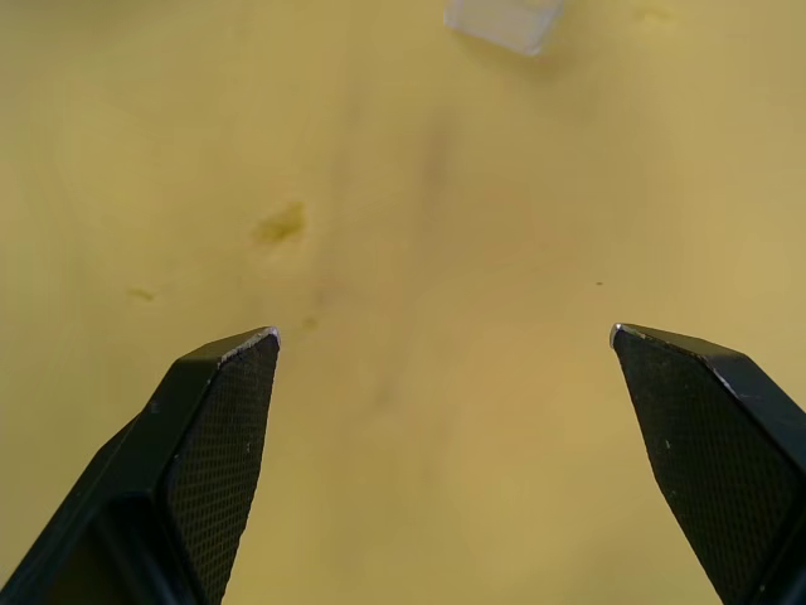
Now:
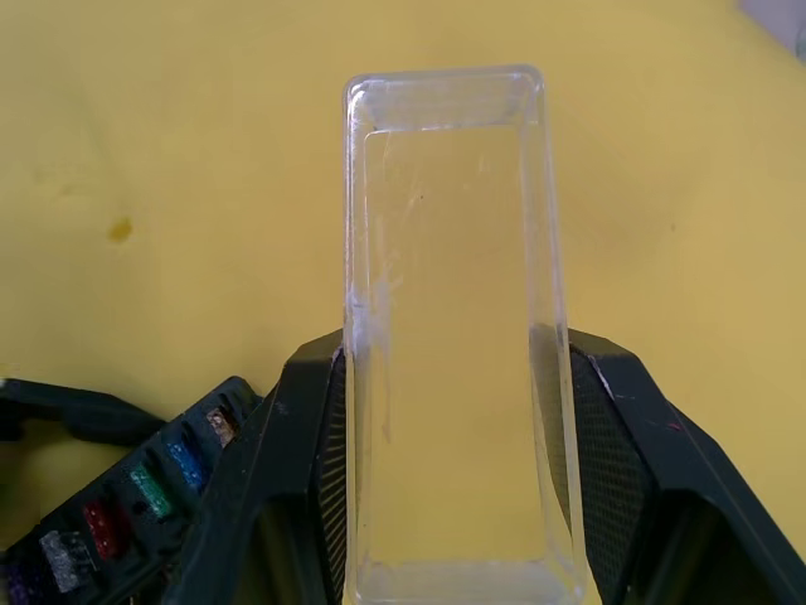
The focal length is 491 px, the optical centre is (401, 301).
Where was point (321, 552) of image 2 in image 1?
on the gripper
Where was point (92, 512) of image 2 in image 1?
out of view
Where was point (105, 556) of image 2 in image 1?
out of view
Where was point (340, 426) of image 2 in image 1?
on the gripper
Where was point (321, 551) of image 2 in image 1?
on the gripper
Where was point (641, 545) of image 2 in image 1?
on the gripper
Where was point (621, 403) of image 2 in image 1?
on the gripper
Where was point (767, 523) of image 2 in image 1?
on the gripper
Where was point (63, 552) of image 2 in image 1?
out of view
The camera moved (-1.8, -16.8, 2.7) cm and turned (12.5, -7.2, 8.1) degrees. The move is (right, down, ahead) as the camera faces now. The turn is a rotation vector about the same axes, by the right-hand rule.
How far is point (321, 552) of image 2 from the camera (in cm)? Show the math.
Same point in image 1: it moves with the camera, so can't triangulate
Depth: about 6.2 cm
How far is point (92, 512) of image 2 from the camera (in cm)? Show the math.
Same point in image 1: out of view, so can't triangulate
Depth: about 15.6 cm
